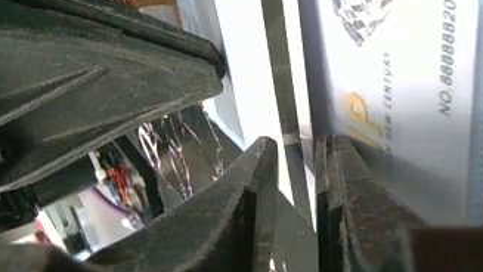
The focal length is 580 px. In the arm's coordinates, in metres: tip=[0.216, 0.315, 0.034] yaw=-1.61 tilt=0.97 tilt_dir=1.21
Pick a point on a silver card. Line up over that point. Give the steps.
Silver card: at (401, 46)
Spot straight below the gripper: (325, 132)
Gap right in the image ≈ 0.023 m
Gap up in the image ≈ 0.038 m
Image right, in the arm's axes = (cos(yaw), sin(yaw)) = (cos(-1.61), sin(-1.61)) = (-0.039, -0.999)
Image up, in the arm's axes = (-sin(yaw), cos(yaw)) = (0.999, -0.039)
Move = gap right × image right + gap up × image up = 0.023 × (-0.039, -0.999) + 0.038 × (0.999, -0.039) = (0.037, -0.024) m
Goal = tip + move = (0.216, 0.315) + (0.037, -0.024) = (0.253, 0.291) m
Distance to move = √(0.037² + (-0.024)²) = 0.044 m
Lined up to begin with (within 0.02 m)? 0.044 ≥ 0.02, so no
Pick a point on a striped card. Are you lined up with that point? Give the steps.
Striped card: at (231, 2)
Spot straight below the gripper: (325, 132)
Gap right in the image ≈ -0.045 m
Gap up in the image ≈ 0.019 m
Image right, in the arm's axes = (cos(yaw), sin(yaw)) = (cos(-1.61), sin(-1.61)) = (-0.039, -0.999)
Image up, in the arm's axes = (-sin(yaw), cos(yaw)) = (0.999, -0.039)
Move = gap right × image right + gap up × image up = -0.045 × (-0.039, -0.999) + 0.019 × (0.999, -0.039) = (0.021, 0.044) m
Goal = tip + move = (0.216, 0.315) + (0.021, 0.044) = (0.237, 0.359) m
Distance to move = √(0.021² + 0.044²) = 0.049 m
Lined up (within 0.02 m)? 0.049 ≥ 0.02, so no
